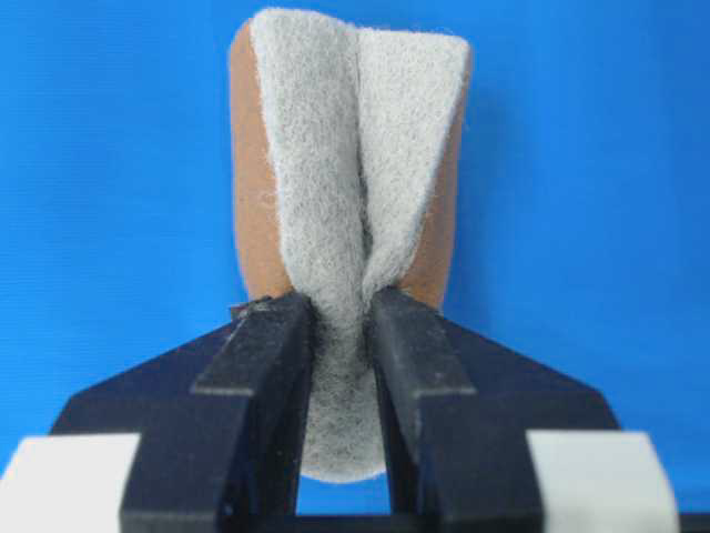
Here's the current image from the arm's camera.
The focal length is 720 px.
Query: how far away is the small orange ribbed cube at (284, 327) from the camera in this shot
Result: This photo doesn't show any small orange ribbed cube.
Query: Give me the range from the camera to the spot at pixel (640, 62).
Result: 7.6 inches
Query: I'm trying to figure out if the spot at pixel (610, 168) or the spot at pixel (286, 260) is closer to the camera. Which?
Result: the spot at pixel (286, 260)
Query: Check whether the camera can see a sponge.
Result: yes
